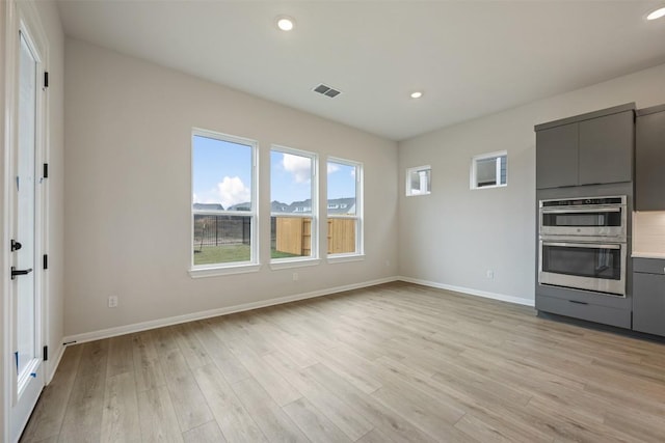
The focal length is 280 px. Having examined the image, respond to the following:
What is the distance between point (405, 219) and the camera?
5875mm

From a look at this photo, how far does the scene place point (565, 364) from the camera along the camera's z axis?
2379 millimetres

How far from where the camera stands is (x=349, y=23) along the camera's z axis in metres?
2.53

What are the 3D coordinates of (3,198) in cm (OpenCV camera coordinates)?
(-160, -11, 135)

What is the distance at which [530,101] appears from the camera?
4039 millimetres

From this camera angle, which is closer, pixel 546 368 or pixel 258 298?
pixel 546 368

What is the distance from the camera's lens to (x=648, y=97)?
10.5 ft

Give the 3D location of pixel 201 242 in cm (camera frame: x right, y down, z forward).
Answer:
(-169, 27, 357)

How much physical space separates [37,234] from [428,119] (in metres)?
5.04

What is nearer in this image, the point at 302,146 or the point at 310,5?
the point at 310,5

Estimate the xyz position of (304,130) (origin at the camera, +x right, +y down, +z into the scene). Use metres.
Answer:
(-0.45, -1.48, 4.51)

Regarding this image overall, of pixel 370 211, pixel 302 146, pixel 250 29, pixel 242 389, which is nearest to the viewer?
pixel 242 389

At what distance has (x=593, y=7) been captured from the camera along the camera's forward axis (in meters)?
2.32

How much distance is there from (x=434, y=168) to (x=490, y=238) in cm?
163

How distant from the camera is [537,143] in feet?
11.8

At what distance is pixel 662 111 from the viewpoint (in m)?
2.90

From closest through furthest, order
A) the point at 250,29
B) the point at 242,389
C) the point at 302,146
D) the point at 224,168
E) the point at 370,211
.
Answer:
the point at 242,389
the point at 250,29
the point at 224,168
the point at 302,146
the point at 370,211

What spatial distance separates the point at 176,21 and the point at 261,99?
154 cm

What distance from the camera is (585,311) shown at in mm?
3193

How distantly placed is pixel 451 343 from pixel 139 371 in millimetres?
2805

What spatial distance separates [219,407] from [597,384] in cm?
275

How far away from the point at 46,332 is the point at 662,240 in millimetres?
6058

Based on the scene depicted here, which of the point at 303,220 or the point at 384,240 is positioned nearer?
the point at 303,220
